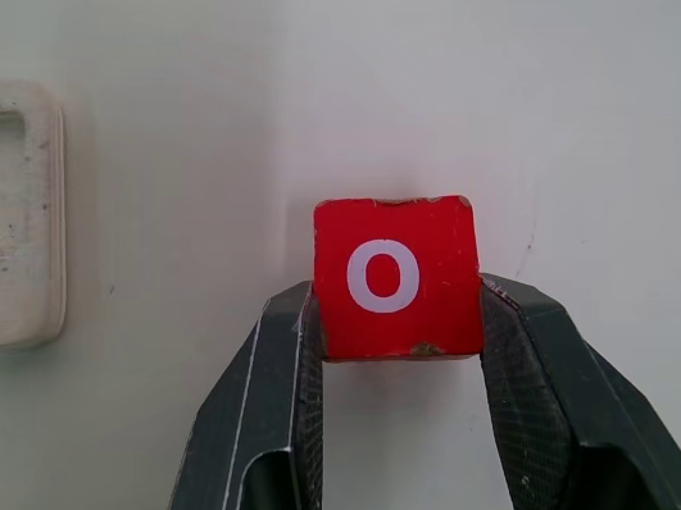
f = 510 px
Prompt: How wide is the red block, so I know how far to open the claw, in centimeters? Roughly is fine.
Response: 3 cm

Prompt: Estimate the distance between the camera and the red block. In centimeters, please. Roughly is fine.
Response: 10 cm

